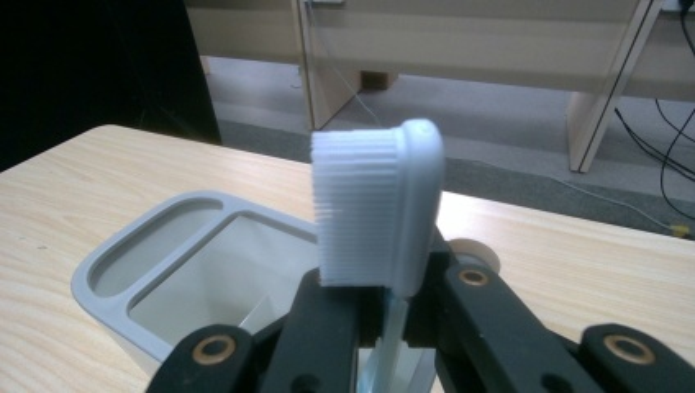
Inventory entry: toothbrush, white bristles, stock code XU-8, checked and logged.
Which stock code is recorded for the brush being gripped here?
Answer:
XU-8
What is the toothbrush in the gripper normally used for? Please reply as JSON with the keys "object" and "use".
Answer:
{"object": "toothbrush", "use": "cleaning teeth"}
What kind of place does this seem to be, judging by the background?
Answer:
It looks like an office-style room with a grey floor, panelled furniture and loose cables.
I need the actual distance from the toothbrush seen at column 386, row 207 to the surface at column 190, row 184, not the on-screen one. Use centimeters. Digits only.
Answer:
38.1
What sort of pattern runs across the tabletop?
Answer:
Light wood grain
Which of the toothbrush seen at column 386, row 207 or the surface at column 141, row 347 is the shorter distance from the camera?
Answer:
toothbrush seen at column 386, row 207
